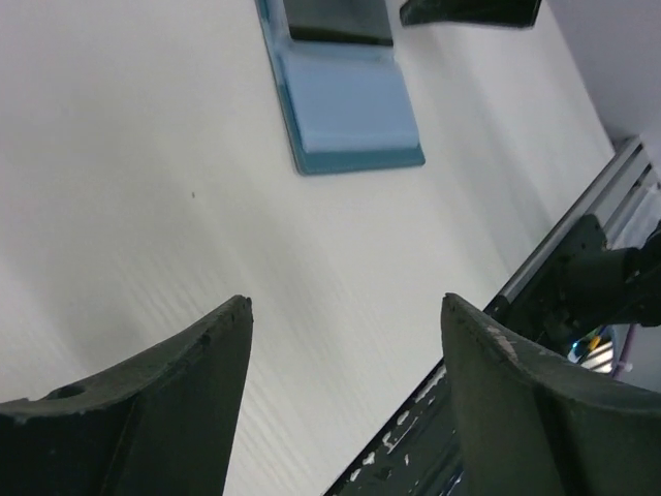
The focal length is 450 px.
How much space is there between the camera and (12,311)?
0.602 ft

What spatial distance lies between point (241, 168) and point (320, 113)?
62 mm

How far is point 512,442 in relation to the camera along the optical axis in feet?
0.271

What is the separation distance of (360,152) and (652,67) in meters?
0.460

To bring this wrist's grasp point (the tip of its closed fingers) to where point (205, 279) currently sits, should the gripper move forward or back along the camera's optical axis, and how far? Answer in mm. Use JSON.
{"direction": "forward", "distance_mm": 78}

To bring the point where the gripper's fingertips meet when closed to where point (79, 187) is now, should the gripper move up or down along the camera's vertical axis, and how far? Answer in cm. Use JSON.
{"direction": "up", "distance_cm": 4.6}

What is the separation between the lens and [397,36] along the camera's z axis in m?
0.338

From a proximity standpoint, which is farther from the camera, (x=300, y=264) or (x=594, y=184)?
(x=594, y=184)

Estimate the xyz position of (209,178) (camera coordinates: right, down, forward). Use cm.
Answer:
(-6.4, -3.7, 23.8)

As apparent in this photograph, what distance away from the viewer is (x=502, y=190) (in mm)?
376

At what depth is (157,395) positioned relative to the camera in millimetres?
78

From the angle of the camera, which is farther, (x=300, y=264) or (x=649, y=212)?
(x=649, y=212)

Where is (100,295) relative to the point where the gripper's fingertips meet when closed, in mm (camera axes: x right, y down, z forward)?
(-107, 2, 52)

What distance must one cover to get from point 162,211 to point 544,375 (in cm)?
19.2

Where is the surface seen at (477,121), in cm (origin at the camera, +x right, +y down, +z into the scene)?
(12.6, -10.8, 37.5)

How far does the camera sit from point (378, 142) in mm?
295

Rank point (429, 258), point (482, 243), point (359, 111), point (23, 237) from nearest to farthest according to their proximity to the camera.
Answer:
point (23, 237) → point (359, 111) → point (429, 258) → point (482, 243)

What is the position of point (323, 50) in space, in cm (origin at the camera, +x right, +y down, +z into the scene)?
(-0.4, -12.4, 28.0)

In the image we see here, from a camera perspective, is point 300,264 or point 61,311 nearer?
point 61,311

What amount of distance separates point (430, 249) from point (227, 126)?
0.160 m

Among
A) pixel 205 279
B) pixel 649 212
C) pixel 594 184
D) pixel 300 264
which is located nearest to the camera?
pixel 205 279

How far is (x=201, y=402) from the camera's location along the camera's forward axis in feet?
0.327

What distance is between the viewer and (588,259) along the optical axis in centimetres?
36.2

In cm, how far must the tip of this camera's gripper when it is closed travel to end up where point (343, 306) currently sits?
12.1

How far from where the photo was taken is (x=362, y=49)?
11.78 inches

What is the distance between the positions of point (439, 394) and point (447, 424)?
2.1 cm

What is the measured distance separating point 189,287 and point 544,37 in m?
0.459
